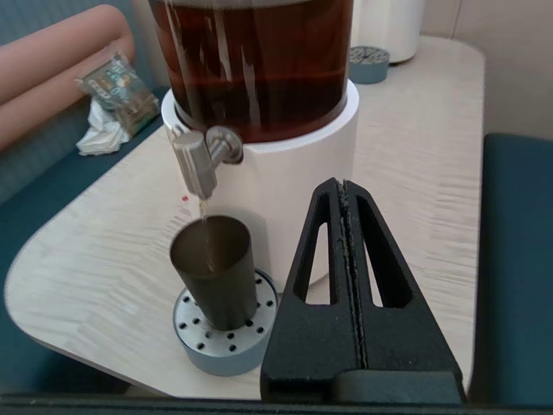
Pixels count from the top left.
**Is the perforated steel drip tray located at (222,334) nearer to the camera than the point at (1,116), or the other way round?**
Going with the perforated steel drip tray located at (222,334).

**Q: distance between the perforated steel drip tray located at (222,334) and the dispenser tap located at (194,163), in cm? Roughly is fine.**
Best guess: 21 centimetres.

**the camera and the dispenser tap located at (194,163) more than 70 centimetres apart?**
No.

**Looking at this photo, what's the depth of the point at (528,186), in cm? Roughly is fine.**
Close to 101 centimetres.

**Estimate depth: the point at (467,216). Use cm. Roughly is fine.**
That's 58 centimetres.

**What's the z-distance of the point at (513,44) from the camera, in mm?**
Roughly 1075 millimetres from the viewpoint.

